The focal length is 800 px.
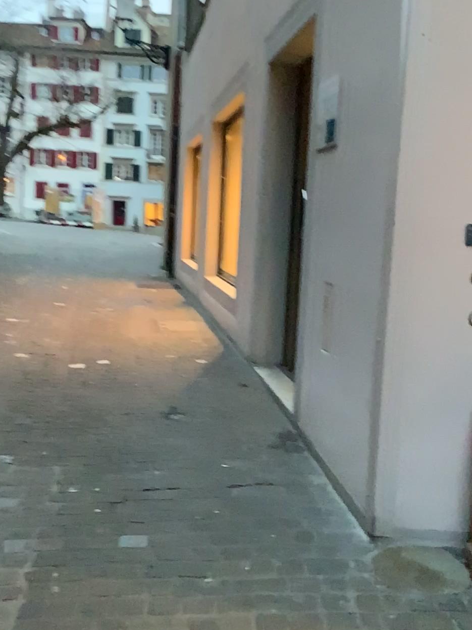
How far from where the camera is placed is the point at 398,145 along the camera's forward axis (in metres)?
2.69

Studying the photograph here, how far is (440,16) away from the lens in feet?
8.79

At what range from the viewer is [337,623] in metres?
2.35

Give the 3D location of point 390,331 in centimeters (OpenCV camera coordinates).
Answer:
(54, 6, 280)

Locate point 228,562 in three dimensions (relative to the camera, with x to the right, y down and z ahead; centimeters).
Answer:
(-3, 83, 271)

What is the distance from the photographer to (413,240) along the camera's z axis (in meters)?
2.77

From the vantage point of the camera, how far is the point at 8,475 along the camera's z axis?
11.3 ft

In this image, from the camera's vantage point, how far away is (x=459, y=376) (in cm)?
281

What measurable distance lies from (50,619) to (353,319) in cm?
145

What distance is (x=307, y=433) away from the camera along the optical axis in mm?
3958

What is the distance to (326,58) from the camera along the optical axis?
12.6ft

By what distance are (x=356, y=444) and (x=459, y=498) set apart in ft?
1.32

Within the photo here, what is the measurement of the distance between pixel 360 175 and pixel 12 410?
93.2 inches

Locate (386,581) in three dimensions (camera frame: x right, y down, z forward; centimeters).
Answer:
(49, 86, 261)

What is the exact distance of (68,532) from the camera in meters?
2.92
